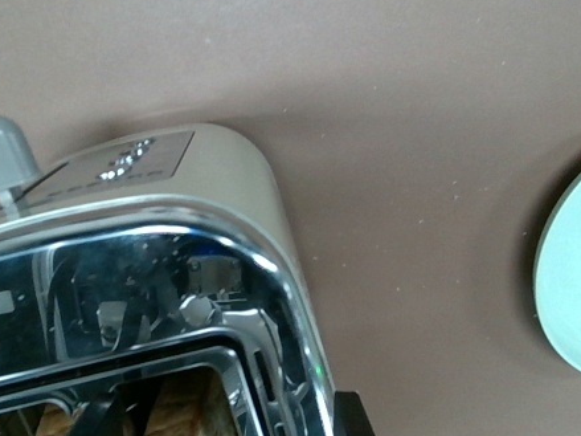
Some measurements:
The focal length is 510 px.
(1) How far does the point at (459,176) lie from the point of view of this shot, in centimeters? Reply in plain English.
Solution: From the viewpoint of this photo, the point at (459,176) is 34.5 cm away.
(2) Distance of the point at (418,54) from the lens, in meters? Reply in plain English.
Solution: In this image, the depth of the point at (418,54) is roughly 0.317 m.
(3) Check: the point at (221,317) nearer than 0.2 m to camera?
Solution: Yes.
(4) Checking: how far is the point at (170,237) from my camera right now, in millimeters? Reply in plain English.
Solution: Seen from the camera, the point at (170,237) lies at a depth of 144 mm.
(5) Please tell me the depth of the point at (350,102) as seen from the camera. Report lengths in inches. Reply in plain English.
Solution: From the lens, the point at (350,102) is about 12.7 in away.
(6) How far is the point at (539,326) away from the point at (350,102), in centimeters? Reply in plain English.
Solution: The segment joining the point at (539,326) and the point at (350,102) has a length of 22.3 cm.
